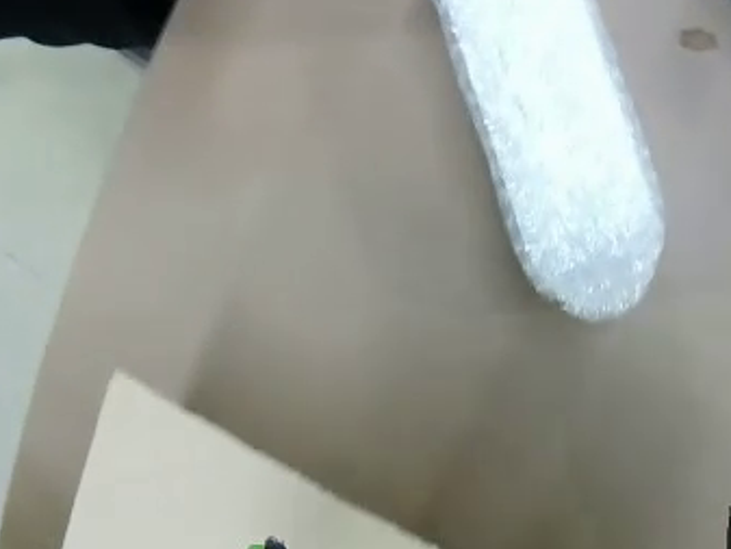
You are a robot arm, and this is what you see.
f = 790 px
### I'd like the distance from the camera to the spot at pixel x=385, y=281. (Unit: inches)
In this image, the depth of the spot at pixel x=385, y=281 is roughly 14.0 inches.

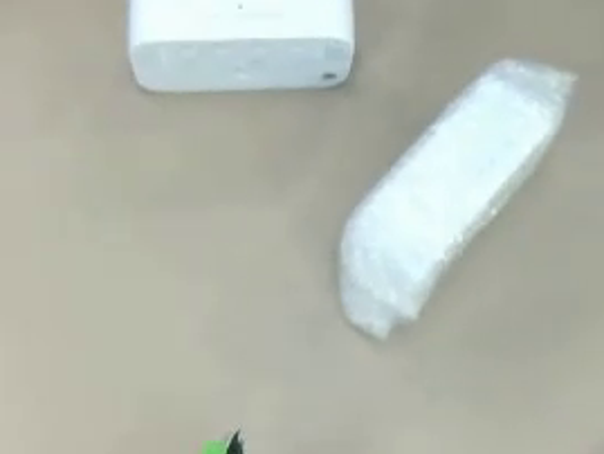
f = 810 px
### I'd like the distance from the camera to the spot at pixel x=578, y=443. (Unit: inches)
In this image, the depth of the spot at pixel x=578, y=443 is roughly 18.2 inches.

